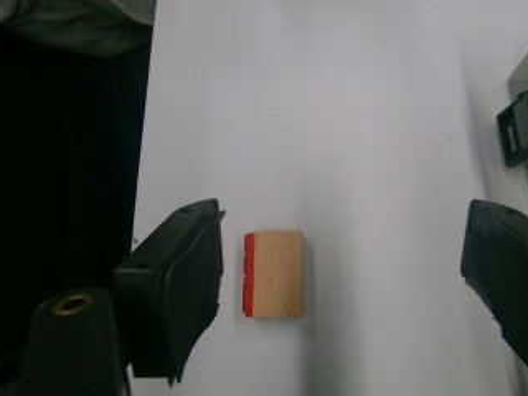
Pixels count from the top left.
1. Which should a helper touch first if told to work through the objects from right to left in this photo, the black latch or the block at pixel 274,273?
the black latch
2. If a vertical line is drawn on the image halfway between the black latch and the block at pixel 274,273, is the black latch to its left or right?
right
